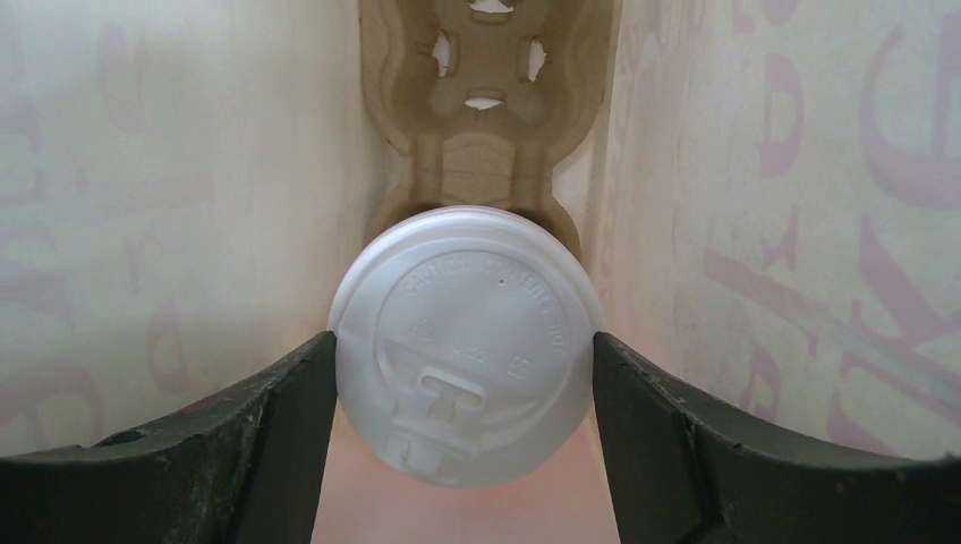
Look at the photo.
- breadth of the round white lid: 8 centimetres.
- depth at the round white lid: 14 centimetres.
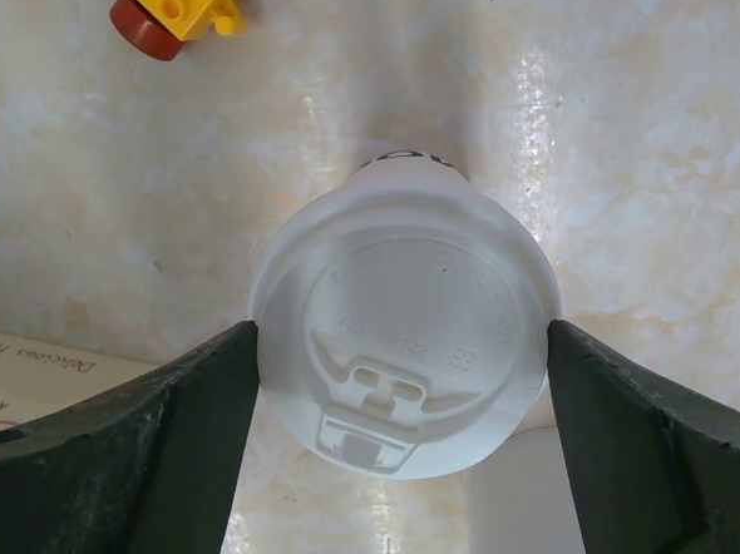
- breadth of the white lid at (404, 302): 8 centimetres.
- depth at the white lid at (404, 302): 14 centimetres.
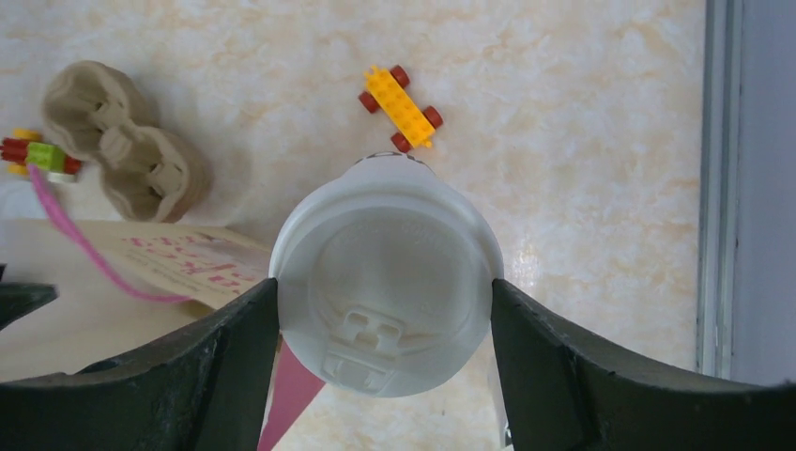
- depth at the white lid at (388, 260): 14 centimetres.
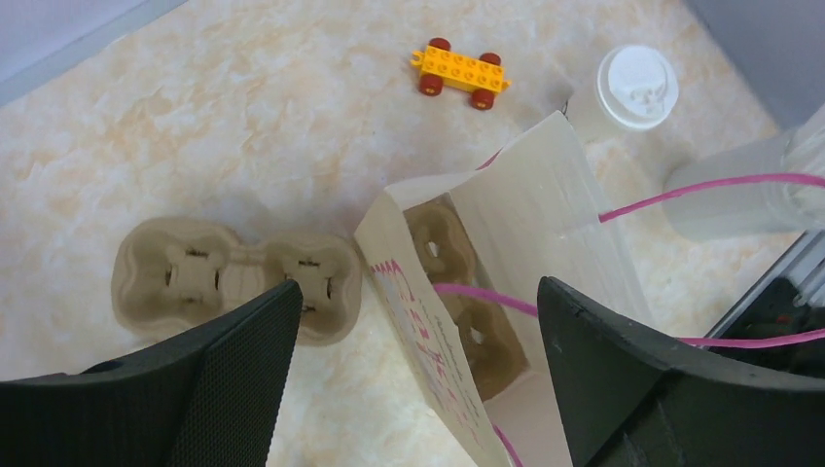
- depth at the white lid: 42 centimetres.
